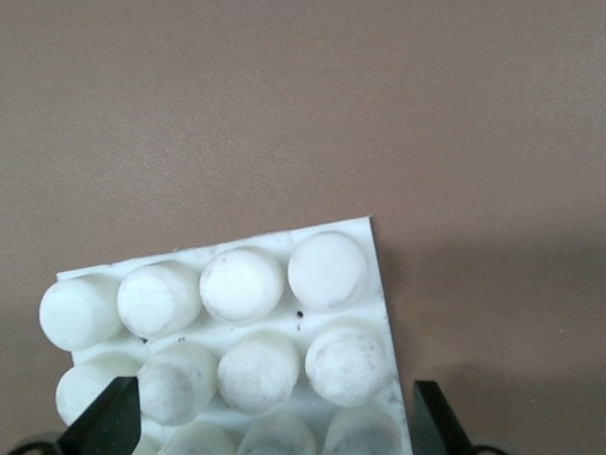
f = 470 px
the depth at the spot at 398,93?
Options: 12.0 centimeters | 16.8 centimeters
16.8 centimeters

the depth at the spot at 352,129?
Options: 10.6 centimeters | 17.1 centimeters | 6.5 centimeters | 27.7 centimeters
17.1 centimeters

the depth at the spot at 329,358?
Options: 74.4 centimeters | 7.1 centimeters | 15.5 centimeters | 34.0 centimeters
15.5 centimeters

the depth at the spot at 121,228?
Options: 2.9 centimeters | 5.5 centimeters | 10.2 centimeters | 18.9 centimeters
18.9 centimeters

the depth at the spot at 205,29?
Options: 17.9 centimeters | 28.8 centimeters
17.9 centimeters

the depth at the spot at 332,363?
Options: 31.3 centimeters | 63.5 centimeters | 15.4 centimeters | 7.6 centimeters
15.4 centimeters

